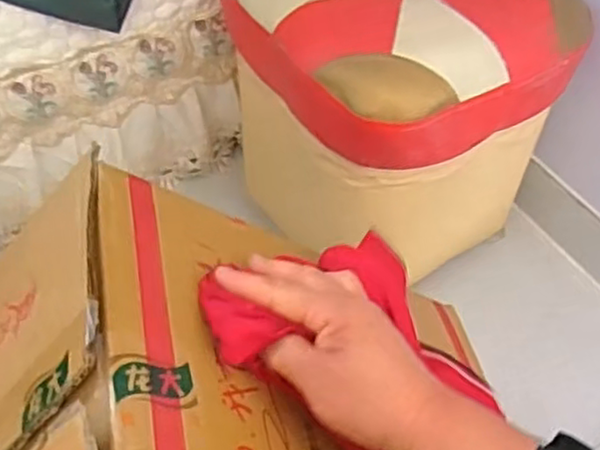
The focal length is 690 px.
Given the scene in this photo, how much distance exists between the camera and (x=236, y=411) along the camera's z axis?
1.163ft

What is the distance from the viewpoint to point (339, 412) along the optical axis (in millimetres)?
343

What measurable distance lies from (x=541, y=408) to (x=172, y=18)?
0.668 meters

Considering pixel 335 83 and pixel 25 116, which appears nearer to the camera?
pixel 335 83

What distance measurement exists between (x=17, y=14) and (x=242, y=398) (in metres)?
0.548

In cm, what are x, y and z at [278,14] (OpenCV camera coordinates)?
(-2.2, -21.4, 69.9)

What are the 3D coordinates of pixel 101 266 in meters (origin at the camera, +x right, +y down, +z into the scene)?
(-0.100, 0.021, 0.359)

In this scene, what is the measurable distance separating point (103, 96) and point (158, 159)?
0.148 m

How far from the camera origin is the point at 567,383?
2.821ft

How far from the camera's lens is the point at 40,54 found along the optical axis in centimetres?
77.1

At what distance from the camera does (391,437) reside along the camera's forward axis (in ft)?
1.077

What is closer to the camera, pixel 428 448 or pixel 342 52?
pixel 428 448

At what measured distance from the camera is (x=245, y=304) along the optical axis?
380mm

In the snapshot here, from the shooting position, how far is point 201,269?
1.333ft

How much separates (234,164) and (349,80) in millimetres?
437

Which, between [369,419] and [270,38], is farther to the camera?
[270,38]

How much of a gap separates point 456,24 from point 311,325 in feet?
1.377

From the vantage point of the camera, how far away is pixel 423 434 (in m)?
0.323

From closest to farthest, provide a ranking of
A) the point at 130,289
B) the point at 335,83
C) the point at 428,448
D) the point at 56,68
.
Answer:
the point at 428,448, the point at 130,289, the point at 335,83, the point at 56,68

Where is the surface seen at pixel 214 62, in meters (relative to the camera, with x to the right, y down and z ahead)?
(-0.111, -0.212, 0.905)

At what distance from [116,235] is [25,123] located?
50.4 cm

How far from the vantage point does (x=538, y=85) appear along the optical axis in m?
0.677

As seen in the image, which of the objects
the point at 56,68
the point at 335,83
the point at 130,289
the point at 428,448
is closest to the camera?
the point at 428,448
